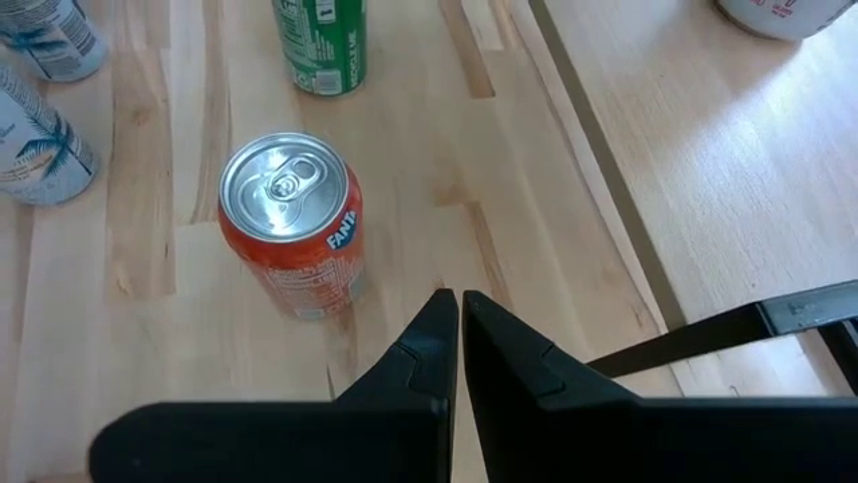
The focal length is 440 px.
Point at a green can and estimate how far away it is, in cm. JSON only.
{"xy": [323, 24], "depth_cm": 28.6}
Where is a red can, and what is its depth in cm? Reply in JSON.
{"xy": [290, 189], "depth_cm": 18.9}
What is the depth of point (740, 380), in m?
0.30
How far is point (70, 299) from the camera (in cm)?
27.3
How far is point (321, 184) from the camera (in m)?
0.19
